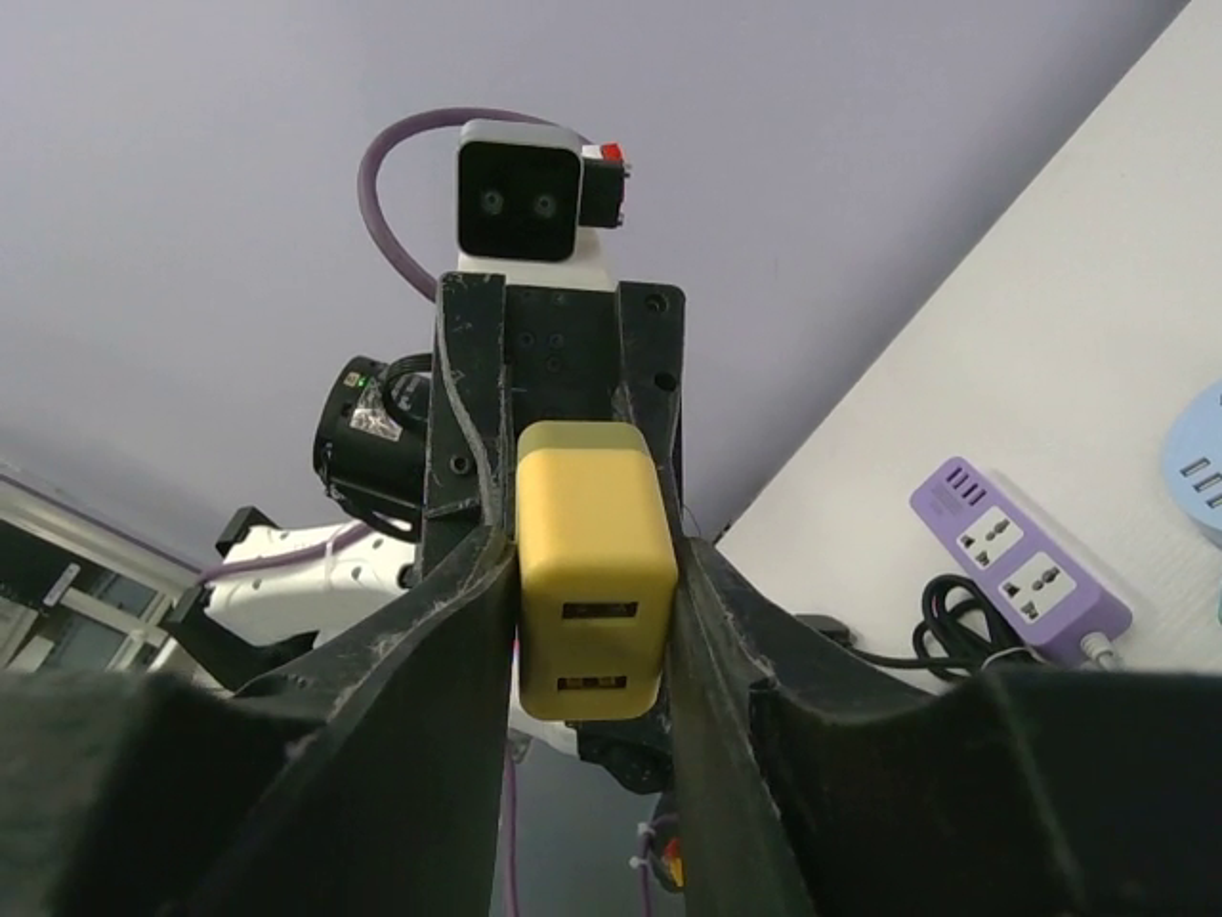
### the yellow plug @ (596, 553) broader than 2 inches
no

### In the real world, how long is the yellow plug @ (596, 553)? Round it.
Maybe 2 inches.

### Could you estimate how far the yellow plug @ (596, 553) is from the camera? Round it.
Its depth is about 5 inches.

